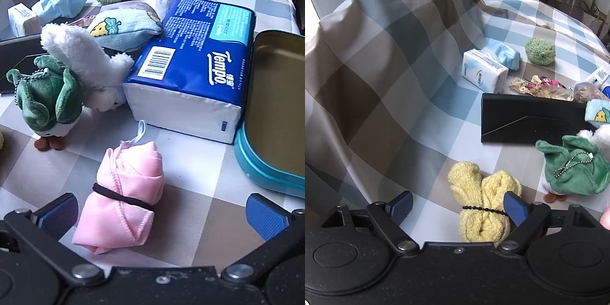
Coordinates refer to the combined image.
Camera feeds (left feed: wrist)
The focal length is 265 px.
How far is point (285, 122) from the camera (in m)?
0.250
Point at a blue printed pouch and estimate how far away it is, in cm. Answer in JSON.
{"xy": [126, 29], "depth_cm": 22.8}
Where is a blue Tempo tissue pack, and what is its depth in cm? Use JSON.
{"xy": [193, 64], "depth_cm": 21.5}
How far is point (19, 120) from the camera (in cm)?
26.6
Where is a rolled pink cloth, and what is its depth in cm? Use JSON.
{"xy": [117, 221], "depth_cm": 16.6}
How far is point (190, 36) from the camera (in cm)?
23.7
